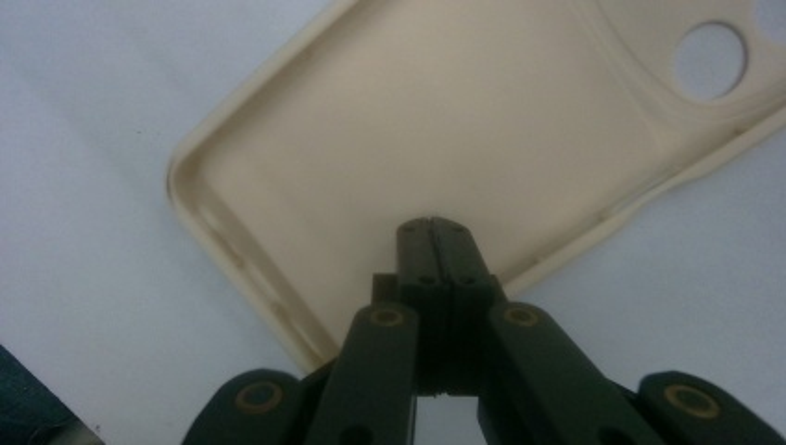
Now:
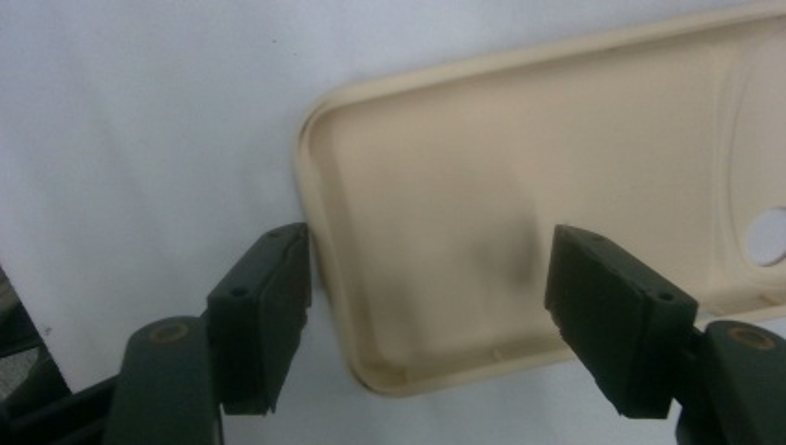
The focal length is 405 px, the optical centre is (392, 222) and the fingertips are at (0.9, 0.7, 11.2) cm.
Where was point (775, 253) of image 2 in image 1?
[732, 72]
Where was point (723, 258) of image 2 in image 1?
[662, 111]
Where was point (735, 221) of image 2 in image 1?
[649, 68]
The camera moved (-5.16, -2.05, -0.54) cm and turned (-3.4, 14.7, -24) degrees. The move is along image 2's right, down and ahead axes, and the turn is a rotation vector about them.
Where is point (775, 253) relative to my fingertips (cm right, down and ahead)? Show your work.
In image 1: (732, 72)
Lens distortion: small
With the camera's turn undone = (732, 72) rotated by (3.4, -14.7, 24) degrees = (618, 182)
Shift in x = 618 - 775 = -157 px
Pixels from centre = 618 - 392 = 226 px
Depth = (focal length × move right - pixels from centre × move ahead) / shift = (405 × (-5.16) - 226 × (-0.54)) / (-157) = (-2089.8 - (-122.04)) / (-157) = -1967.76 / (-157) = 12.5 cm
Right of the camera ≈ 12.0 cm
Down from the camera ≈ 1.0 cm
Offset = (right, down, depth) - fingertips = (12.0, 1.0, 12.5) - (0.9, 0.7, 11.2) = (11.1, 0.3, 1.3) cm
Between the fingers? no
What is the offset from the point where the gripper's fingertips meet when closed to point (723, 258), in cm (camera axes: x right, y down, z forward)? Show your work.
In image 1: (662, 111)
Lens distortion: small
With the camera's turn undone = (662, 111) rotated by (3.4, -14.7, 24) degrees = (558, 188)
Shift in x = 558 - 723 = -165 px
Pixels from centre = 558 - 392 = 166 px
Depth = (focal length × move right - pixels from centre × move ahead) / shift = (405 × (-5.16) - 166 × (-0.54)) / (-165) = (-2089.8 - (-89.64)) / (-165) = -2000.16 / (-165) = 12.1 cm
Right of the camera = (x - centre x) × depth / focal length = (723 - 392) × 12.1 / 405 = 9.9 cm
Down from the camera = (y - centre y) × depth / focal length = (258 - 222) × 12.1 / 405 = 1.1 cm
Offset = (right, down, depth) - fingertips = (9.9, 1.1, 12.1) - (0.9, 0.7, 11.2) = (9.0, 0.4, 0.9) cm
Between the fingers? no
